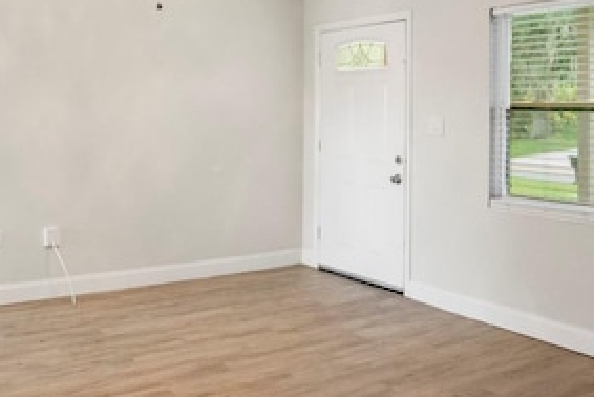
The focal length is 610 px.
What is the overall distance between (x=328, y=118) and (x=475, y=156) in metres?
1.49

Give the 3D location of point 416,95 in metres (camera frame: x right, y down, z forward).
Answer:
(0.90, -0.82, 4.89)

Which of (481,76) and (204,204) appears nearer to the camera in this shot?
(481,76)

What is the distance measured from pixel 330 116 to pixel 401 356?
2.38m

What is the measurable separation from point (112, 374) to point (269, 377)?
0.85m

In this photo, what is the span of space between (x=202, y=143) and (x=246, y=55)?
912 millimetres

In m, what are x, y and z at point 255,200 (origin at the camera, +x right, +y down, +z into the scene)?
(-0.41, 0.00, 5.63)

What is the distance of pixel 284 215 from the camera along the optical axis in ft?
19.2

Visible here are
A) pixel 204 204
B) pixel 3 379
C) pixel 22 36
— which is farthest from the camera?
pixel 204 204

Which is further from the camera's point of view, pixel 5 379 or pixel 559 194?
pixel 559 194

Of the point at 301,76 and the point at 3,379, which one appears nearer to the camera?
the point at 3,379

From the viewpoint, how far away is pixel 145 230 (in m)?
4.98

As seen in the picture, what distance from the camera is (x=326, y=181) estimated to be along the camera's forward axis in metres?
5.75

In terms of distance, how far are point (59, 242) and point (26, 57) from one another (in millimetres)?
1430

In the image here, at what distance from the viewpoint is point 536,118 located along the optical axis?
4.32m

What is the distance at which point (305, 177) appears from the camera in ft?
19.5

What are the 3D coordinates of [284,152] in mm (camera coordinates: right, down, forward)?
(-141, -450, 5792)

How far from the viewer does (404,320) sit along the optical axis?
457 centimetres

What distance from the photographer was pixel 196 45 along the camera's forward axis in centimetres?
507

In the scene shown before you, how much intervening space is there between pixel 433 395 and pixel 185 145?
272 centimetres

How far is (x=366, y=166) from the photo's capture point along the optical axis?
211 inches

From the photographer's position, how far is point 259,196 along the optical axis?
5.66m

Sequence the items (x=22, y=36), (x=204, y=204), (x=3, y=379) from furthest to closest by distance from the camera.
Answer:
1. (x=204, y=204)
2. (x=22, y=36)
3. (x=3, y=379)
